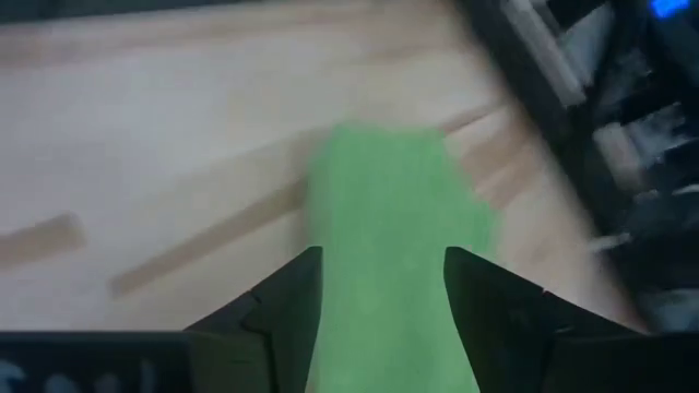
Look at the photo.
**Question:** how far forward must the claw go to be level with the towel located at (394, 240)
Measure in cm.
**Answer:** About 12.5 cm along the axis.

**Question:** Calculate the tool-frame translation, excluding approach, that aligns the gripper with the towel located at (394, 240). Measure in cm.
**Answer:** Shift 2.0 cm to the right and 5.9 cm down.

